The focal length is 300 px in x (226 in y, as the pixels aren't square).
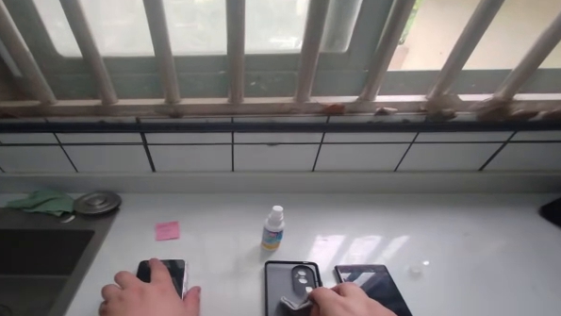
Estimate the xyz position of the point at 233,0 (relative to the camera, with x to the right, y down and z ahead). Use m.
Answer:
(-0.061, -0.246, 0.416)

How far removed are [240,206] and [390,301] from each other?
0.304 m

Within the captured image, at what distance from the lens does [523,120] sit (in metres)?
0.567

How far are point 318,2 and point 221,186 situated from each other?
37.2cm

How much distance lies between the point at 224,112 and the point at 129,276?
0.349m

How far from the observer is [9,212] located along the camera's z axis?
18.71 inches

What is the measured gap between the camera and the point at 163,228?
47.9cm

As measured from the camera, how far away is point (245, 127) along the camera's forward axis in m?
0.511

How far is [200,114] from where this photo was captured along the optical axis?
0.496m

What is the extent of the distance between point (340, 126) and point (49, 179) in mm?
556

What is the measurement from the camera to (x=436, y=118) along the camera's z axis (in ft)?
1.778

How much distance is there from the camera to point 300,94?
507 mm

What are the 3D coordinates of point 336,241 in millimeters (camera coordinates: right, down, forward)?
(91, 180, 489)

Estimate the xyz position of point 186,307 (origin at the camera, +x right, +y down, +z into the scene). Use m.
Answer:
(-0.105, 0.227, 0.301)

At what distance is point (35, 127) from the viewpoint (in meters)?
0.465

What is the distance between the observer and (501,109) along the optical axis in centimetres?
54.2
